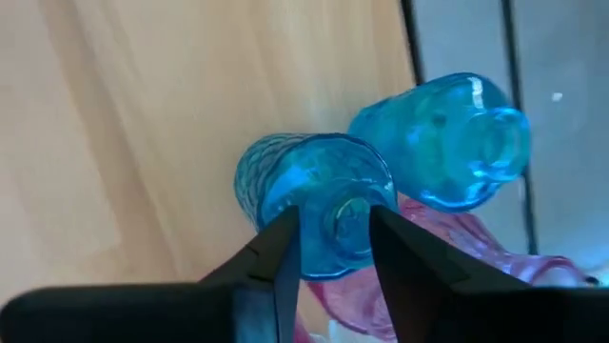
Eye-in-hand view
Which way is the blue vase @ (447, 132), left or right of the gripper jaws?
right
Give the along-axis distance from the fingertip plane to the blue vase @ (447, 132). Use cm.
approx. 3.6 cm
Up or down in the image to point at the blue vase @ (447, 132)?
up
